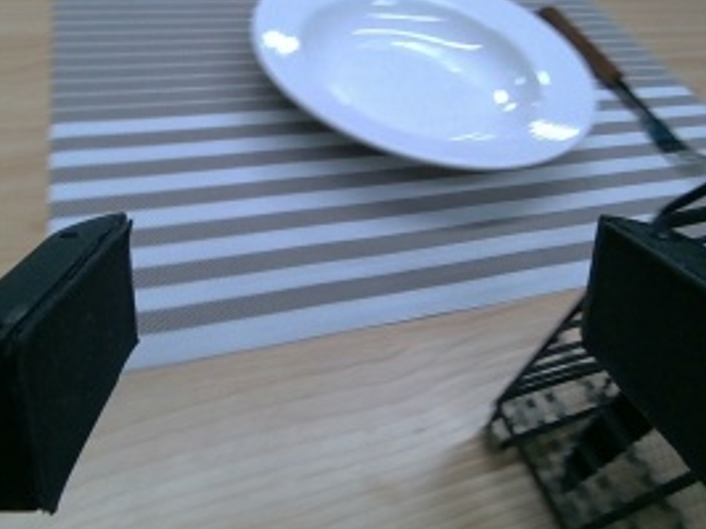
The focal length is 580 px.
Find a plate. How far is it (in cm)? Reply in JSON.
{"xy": [413, 59], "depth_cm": 39.0}
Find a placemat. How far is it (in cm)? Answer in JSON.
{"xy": [310, 236], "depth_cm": 28.2}
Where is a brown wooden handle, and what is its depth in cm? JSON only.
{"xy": [604, 67], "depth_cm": 42.1}
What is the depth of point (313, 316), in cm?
25.3
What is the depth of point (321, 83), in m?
0.319
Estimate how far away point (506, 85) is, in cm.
37.3
